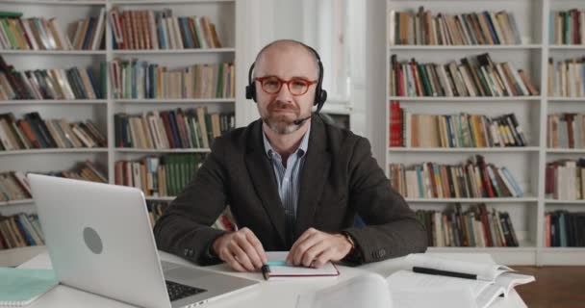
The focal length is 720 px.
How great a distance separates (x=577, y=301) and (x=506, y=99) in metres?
1.41

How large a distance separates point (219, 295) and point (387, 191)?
2.76ft

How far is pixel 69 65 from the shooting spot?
200 inches

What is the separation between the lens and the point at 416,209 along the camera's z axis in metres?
4.98

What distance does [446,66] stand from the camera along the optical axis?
478cm

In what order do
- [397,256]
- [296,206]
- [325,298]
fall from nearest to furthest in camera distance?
[325,298] < [397,256] < [296,206]

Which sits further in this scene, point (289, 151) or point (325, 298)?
point (289, 151)

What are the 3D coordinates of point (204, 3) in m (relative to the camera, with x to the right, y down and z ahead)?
(-0.61, -1.04, 5.02)

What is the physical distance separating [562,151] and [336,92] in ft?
6.93

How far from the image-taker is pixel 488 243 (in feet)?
15.9

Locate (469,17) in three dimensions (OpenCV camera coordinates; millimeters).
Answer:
(1154, -890, 4734)

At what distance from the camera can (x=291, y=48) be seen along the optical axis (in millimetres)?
2166

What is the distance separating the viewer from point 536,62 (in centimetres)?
482

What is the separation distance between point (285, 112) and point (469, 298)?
90cm

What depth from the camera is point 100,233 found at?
4.58 feet

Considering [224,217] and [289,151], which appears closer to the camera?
[289,151]

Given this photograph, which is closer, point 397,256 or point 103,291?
point 103,291

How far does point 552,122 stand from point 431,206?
3.19ft

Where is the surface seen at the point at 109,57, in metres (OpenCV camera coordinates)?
(-1.24, -0.66, 4.91)

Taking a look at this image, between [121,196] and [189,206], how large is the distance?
0.85m

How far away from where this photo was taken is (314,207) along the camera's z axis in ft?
7.13

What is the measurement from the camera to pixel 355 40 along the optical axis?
560cm

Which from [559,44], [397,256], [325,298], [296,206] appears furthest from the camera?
[559,44]
